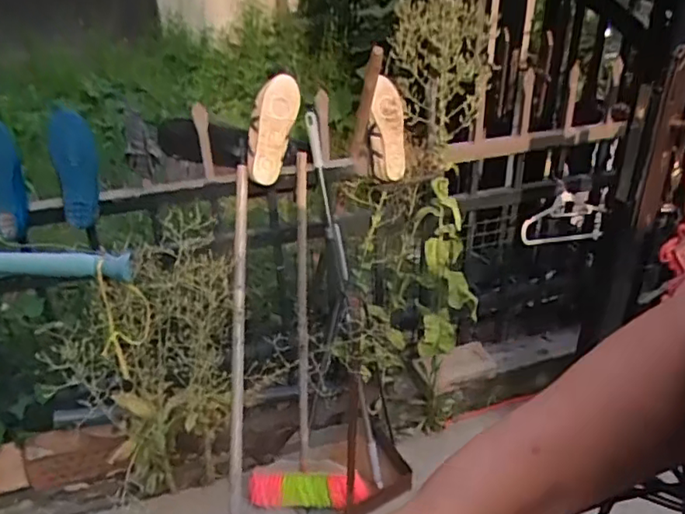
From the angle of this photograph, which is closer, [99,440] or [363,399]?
[99,440]

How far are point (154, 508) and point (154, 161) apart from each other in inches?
36.67

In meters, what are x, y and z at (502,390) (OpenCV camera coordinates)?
(0.564, 0.471, 2.060)

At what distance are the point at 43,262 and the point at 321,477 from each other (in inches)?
36.74

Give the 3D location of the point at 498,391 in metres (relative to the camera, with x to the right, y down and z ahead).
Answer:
(0.546, 0.473, 2.056)

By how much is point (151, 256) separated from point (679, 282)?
1.488 metres

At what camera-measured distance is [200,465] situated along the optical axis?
1.674 metres

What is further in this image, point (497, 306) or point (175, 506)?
point (497, 306)

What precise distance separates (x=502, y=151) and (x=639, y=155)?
555mm

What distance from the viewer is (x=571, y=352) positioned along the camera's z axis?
2096 mm

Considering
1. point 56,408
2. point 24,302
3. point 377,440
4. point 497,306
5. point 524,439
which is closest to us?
point 524,439

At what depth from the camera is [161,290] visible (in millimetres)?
1293

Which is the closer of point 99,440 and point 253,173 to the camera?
point 253,173

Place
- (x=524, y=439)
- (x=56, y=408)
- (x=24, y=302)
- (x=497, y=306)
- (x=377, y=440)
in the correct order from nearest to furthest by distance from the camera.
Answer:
(x=524, y=439)
(x=24, y=302)
(x=56, y=408)
(x=377, y=440)
(x=497, y=306)

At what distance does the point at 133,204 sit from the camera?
1383 mm

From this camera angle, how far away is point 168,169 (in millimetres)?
1335

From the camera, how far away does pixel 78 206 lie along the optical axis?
1.250m

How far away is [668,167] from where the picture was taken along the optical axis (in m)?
1.382

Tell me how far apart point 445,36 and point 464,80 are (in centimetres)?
27.8

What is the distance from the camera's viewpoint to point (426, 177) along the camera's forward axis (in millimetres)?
1600

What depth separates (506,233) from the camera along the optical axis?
2.025 m

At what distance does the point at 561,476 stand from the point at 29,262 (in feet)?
3.322

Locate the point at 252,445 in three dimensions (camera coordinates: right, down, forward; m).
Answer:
(-0.266, 0.553, 1.722)
